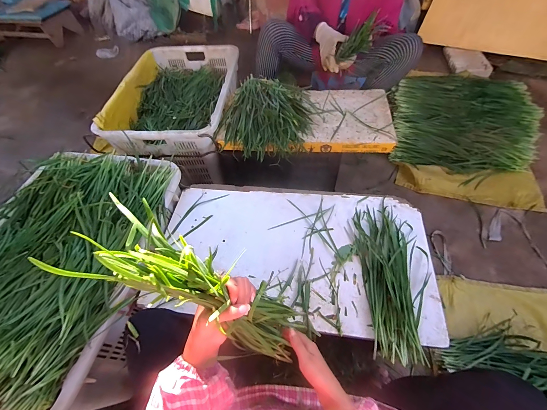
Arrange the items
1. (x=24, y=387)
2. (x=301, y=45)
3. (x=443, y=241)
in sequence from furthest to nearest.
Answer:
1. (x=301, y=45)
2. (x=443, y=241)
3. (x=24, y=387)

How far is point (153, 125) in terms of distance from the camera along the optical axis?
102.9cm

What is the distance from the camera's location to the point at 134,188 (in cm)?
71.8

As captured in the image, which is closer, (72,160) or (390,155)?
(72,160)

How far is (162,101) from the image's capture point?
1147mm

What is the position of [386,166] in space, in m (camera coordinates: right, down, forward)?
(0.510, -0.173, 1.159)

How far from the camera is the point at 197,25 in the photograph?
6.326 ft

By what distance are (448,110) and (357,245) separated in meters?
0.906

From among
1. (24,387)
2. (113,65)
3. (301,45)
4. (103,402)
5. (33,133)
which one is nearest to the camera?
(24,387)

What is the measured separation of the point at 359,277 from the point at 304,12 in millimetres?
1067

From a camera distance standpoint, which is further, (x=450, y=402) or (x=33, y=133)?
(x=33, y=133)

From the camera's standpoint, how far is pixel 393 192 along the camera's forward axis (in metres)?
1.078

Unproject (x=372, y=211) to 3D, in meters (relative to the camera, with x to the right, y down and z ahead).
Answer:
(0.279, 0.018, 0.723)

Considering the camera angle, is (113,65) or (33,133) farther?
(113,65)

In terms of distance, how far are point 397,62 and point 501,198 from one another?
674 mm

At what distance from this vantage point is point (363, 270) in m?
0.633

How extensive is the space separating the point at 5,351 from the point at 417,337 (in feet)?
2.610

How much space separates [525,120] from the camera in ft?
3.534

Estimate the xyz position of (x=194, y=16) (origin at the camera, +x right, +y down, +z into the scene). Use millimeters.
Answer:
(-584, -1393, 1893)

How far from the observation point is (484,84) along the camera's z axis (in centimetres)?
120.3

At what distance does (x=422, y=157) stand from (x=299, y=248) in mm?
814

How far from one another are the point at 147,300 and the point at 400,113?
1.228 meters

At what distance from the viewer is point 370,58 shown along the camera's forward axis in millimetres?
1064
